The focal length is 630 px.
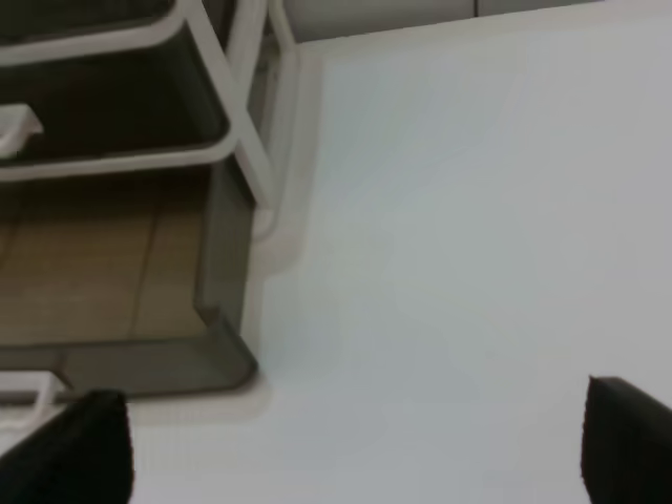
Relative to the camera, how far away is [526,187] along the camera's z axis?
1.467 ft

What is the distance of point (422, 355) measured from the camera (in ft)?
1.283

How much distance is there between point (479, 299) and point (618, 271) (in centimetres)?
8.7

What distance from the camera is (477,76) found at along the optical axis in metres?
0.516

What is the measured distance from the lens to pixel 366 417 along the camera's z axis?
37.6cm

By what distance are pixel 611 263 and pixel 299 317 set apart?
203 mm

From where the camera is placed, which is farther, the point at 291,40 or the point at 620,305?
the point at 291,40

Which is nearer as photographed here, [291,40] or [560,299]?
[560,299]

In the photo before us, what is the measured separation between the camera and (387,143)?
494mm

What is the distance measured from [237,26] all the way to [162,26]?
118 millimetres

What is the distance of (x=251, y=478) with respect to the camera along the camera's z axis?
1.212ft

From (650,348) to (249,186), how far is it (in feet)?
0.897

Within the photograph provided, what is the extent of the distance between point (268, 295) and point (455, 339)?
0.430 feet

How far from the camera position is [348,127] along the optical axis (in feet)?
1.678

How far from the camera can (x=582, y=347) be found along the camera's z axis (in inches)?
14.78

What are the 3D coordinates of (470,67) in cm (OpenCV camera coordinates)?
(11.3, -15.5, 52.3)

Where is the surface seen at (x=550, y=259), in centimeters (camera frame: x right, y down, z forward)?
(14.1, 0.2, 41.2)

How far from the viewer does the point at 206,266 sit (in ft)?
1.160

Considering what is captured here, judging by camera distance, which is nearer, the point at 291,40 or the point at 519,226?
the point at 519,226

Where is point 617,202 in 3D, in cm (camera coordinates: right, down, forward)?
(19.0, -3.6, 42.7)

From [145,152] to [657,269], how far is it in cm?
32.0
